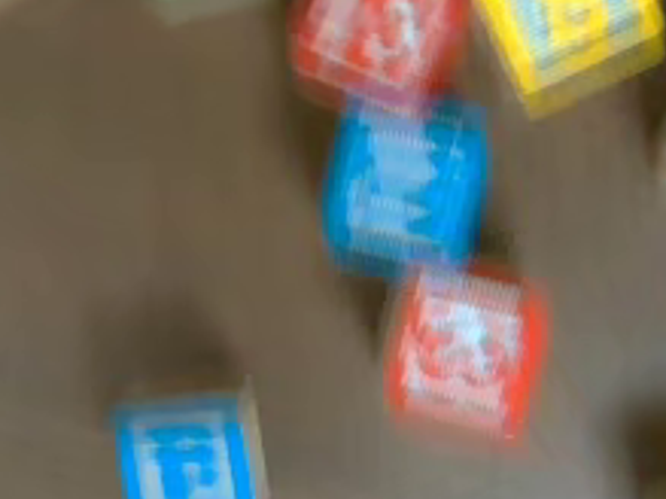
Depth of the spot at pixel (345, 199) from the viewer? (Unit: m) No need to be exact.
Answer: 0.22 m.
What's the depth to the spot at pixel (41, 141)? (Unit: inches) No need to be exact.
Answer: 10 in.
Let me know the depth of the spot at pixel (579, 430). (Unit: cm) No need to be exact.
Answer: 26 cm.
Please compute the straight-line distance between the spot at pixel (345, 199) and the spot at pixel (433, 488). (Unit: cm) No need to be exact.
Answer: 9 cm.
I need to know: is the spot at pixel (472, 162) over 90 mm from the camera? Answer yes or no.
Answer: Yes.
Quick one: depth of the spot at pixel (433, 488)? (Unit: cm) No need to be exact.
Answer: 26 cm.
